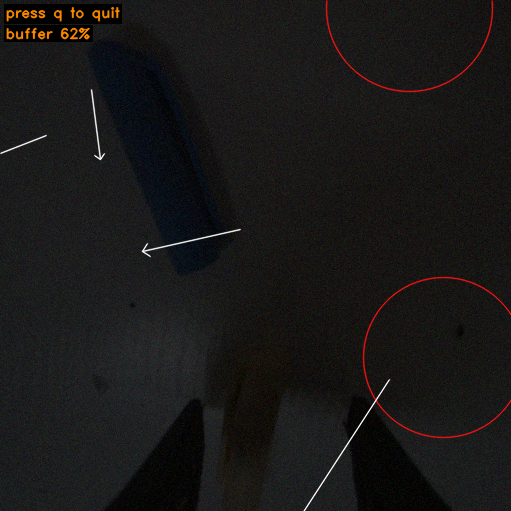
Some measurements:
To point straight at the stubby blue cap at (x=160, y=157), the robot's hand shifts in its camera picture up.
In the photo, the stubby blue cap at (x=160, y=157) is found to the left of the gripper.
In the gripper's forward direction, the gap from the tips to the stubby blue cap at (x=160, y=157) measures 15 mm.
